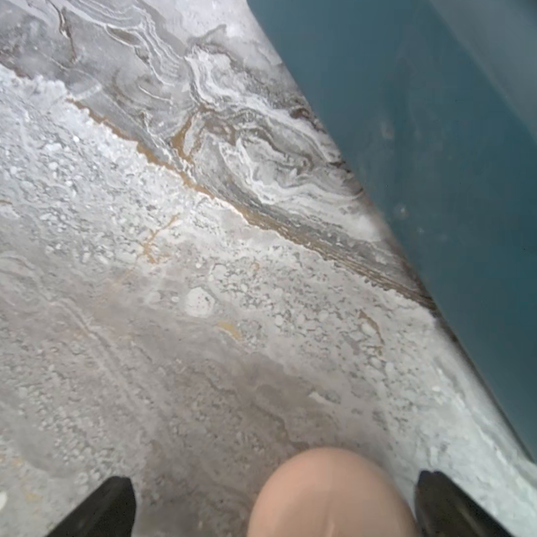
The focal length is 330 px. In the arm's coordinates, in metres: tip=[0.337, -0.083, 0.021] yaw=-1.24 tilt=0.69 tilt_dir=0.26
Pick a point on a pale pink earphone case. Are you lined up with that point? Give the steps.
Pale pink earphone case: at (333, 517)
Spot straight below the gripper: (273, 471)
Error right in the image ≈ 0.016 m
Error up in the image ≈ -0.006 m
Image right, in the arm's axes = (cos(yaw), sin(yaw)) = (cos(-1.24), sin(-1.24)) = (0.325, -0.946)
Image up, in the arm's axes = (-sin(yaw), cos(yaw)) = (0.946, 0.325)
Move = error right × image right + error up × image up = 0.016 × (0.325, -0.946) + (-0.006) × (0.946, 0.325) = (0.000, -0.017) m
New position = tip + move = (0.337, -0.083) + (0.000, -0.017) = (0.337, -0.100) m
Length of the move = √(0.000² + (-0.017)²) = 0.017 m
Lined up (within 0.02 m)? 0.017 < 0.02, so yes
